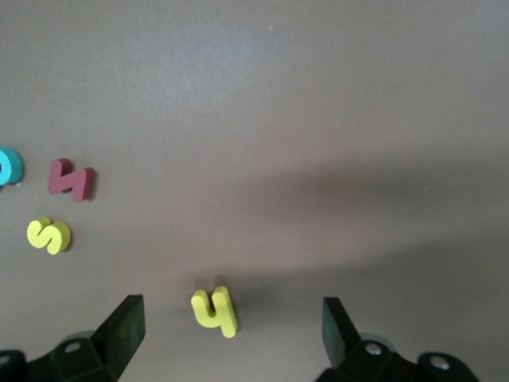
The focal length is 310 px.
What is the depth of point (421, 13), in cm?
15.9
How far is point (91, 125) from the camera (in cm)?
19.2
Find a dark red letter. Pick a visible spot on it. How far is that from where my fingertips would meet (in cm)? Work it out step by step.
Where the fingertips would meet: pixel (236, 304), depth ≈ 16.4 cm
Dark red letter: pixel (71, 181), depth ≈ 19.0 cm
Ahead = object depth - fingertip depth = 19.0 - 16.4 = 2.6 cm
Right of the fingertips ≈ -10.4 cm
Down from the fingertips ≈ -6.7 cm
Distance = √(ahead² + right² + down²) = √(2.6² + (-10.4)² + (-6.7)²) = 12.6 cm
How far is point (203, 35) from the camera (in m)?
0.173
